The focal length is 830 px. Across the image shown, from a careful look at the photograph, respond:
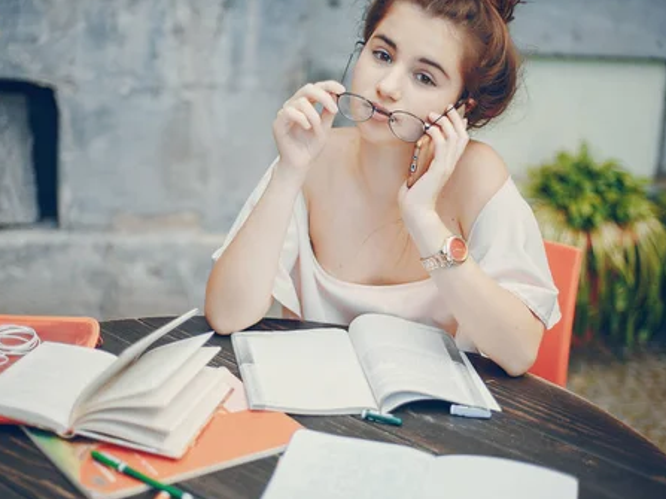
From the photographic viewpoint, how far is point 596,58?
4.07 metres

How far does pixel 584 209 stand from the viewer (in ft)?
12.0

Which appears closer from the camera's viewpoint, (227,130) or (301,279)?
(301,279)

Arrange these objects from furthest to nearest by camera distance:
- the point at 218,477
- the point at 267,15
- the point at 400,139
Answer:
1. the point at 267,15
2. the point at 400,139
3. the point at 218,477

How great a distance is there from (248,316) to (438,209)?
57 cm

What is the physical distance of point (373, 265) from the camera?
2086mm

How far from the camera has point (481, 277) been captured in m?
1.75

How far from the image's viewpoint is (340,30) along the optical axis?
3.71 meters

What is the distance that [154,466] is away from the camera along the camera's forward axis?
4.00 ft

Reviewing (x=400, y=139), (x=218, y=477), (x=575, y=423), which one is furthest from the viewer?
(x=400, y=139)

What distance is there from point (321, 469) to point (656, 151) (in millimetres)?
3513

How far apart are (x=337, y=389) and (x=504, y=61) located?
2.88 feet

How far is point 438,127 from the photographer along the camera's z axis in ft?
6.00

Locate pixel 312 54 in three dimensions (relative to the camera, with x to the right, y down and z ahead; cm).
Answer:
(-9, -87, 371)

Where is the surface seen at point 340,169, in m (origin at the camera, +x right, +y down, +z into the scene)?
(0.02, -0.21, 2.16)

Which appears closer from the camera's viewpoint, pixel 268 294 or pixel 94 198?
pixel 268 294

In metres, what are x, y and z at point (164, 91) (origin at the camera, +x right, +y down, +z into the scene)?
(-0.69, -0.65, 3.40)

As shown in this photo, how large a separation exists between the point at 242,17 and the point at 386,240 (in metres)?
1.66

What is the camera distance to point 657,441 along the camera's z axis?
3.09 m

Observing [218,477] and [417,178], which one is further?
[417,178]

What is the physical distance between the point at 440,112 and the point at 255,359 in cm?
70

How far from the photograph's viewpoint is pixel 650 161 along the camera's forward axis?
13.9 feet

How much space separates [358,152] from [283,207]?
14.5 inches
